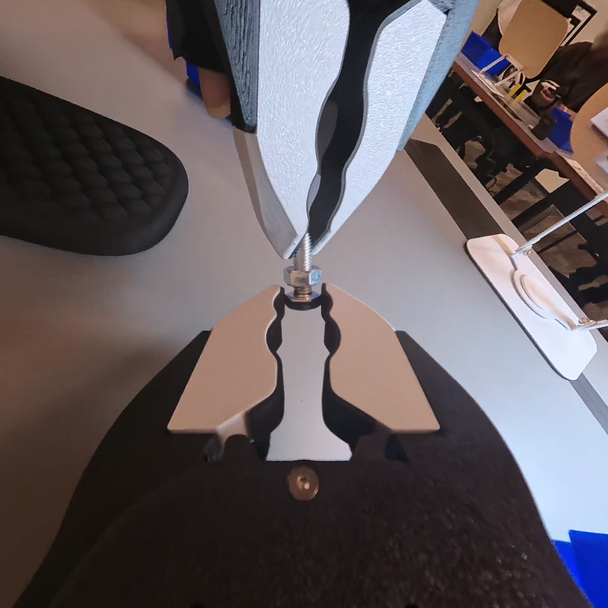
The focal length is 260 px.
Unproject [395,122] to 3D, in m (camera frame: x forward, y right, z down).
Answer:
(0.097, 0.035, -0.069)

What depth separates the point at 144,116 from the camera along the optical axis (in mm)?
256

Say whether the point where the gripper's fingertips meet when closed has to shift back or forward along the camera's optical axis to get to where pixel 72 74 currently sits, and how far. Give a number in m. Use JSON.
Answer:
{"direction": "forward", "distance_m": 0.099}

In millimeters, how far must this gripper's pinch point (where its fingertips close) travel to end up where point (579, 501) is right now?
337

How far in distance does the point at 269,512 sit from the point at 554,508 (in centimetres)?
32.4

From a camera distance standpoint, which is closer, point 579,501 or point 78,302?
point 78,302

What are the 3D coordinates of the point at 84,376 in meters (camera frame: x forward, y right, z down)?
(0.143, -0.123, 0.040)

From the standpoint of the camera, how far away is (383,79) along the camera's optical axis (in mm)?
85

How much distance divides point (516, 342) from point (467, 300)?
3.22 inches

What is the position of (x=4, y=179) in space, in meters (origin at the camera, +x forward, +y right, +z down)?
(0.156, -0.183, -0.076)

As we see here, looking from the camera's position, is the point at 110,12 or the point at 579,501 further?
the point at 110,12

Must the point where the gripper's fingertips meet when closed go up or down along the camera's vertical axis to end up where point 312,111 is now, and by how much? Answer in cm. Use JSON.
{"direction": "up", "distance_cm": 5.2}

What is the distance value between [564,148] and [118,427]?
2.125 m

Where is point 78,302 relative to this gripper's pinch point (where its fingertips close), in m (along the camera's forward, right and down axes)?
(0.014, -0.140, 0.007)

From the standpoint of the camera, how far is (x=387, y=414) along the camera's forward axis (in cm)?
6.6

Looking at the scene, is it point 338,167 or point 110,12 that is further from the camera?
point 110,12

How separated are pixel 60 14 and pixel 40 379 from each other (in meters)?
0.400

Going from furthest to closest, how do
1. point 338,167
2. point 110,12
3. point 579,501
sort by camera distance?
point 110,12 → point 579,501 → point 338,167

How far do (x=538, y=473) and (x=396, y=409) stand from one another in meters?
0.287

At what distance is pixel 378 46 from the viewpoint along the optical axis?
78 mm

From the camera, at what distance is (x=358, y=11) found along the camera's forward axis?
81 mm

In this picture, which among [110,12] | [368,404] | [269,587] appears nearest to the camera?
[269,587]

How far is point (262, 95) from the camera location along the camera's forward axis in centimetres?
7.1

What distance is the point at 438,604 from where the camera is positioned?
37 mm

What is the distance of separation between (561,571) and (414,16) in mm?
138

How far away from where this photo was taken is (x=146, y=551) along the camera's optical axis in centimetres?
4.1

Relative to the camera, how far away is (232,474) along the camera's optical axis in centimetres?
5.1
